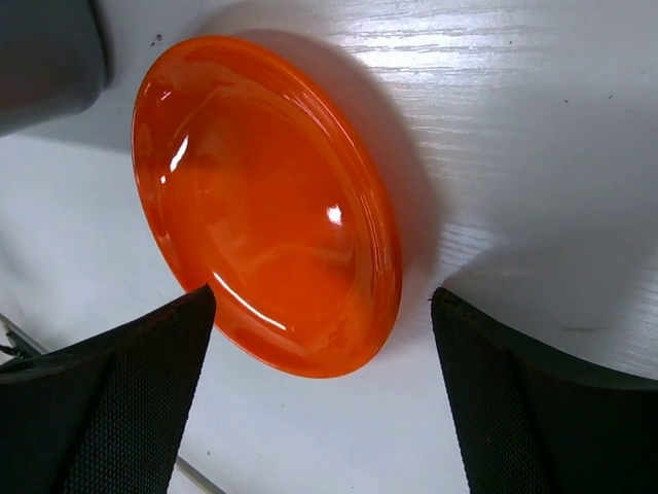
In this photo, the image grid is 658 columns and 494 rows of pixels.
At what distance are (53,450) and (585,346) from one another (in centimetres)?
13.9

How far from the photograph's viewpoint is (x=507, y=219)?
0.12 m

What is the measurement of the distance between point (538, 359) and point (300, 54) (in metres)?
0.12

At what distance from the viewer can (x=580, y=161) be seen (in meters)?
0.10

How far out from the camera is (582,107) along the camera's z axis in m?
0.10

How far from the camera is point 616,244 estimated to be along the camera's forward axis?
109 millimetres

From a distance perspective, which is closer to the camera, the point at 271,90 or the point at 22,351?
the point at 271,90

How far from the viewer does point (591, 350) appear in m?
0.12

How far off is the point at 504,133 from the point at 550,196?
2.2 centimetres

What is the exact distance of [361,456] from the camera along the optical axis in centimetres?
23.2

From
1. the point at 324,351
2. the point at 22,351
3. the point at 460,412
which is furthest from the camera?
the point at 22,351

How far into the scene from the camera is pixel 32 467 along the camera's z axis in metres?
0.07

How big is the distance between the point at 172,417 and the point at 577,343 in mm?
125

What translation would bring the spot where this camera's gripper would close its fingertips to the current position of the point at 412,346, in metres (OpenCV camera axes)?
(0.037, 0.024, 0.021)

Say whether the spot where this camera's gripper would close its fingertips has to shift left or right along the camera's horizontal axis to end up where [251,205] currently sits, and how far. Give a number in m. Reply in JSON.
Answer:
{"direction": "left", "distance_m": 0.033}

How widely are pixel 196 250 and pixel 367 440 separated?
0.460 feet

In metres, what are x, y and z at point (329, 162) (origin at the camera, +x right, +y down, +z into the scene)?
(-0.003, -0.029, 0.143)

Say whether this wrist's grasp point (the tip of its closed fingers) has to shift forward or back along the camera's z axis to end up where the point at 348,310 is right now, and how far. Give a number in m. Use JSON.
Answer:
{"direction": "forward", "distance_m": 0.023}

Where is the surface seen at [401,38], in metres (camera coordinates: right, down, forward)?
(0.019, -0.061, 0.118)

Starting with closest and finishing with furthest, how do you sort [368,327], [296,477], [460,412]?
[460,412] < [368,327] < [296,477]

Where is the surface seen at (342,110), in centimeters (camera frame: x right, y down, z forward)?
(0.2, -4.6, 14.1)

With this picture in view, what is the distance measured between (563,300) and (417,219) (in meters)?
0.05

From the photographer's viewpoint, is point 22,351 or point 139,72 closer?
point 139,72

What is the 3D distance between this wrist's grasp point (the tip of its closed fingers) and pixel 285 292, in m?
0.05

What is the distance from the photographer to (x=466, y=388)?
0.11 metres

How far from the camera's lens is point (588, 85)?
97 mm

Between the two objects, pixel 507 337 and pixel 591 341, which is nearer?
pixel 507 337
